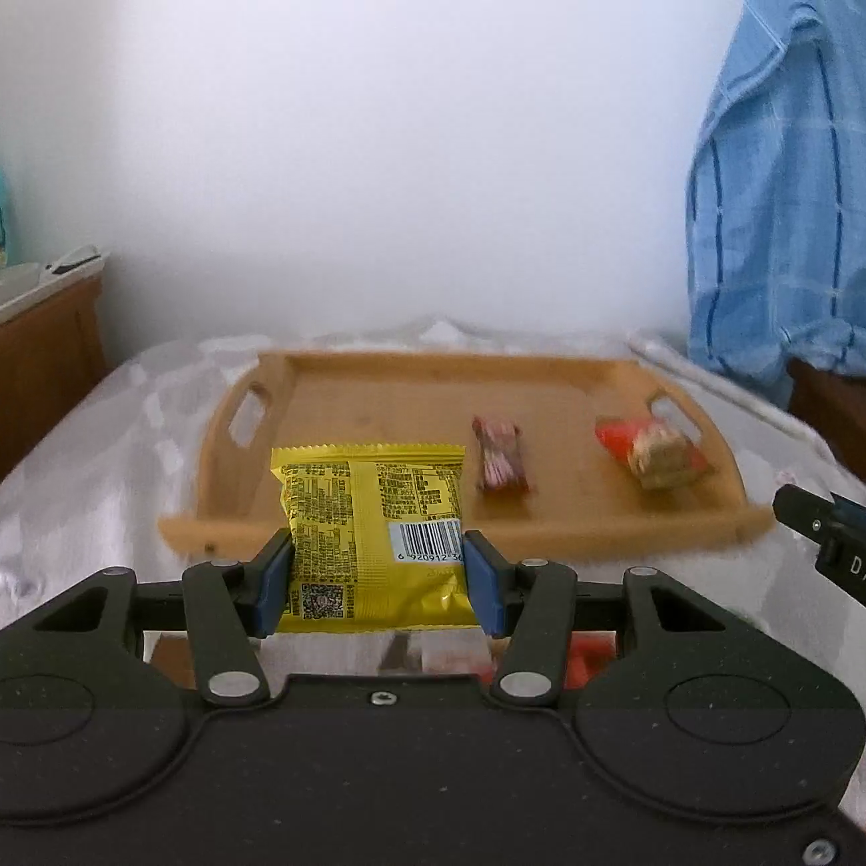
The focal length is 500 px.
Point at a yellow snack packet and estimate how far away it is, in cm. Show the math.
Position in the image: (370, 533)
Edge pixels: (292, 540), (462, 532)
Span in pixels = √((462 - 292)² + (540 - 532)²) = 170 px
Actual span ≈ 5.1 cm
Depth = focal length × actual span / span in pixels = 500 × 5.1 / 170 = 15.0 cm
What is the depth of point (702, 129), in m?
0.450
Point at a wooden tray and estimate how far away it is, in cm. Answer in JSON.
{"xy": [386, 400], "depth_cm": 41.9}
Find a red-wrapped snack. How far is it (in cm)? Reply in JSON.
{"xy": [655, 452], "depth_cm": 27.8}
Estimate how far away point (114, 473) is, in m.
0.336
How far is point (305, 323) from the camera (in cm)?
66.9
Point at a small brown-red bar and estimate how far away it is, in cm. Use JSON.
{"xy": [498, 463], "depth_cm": 30.6}
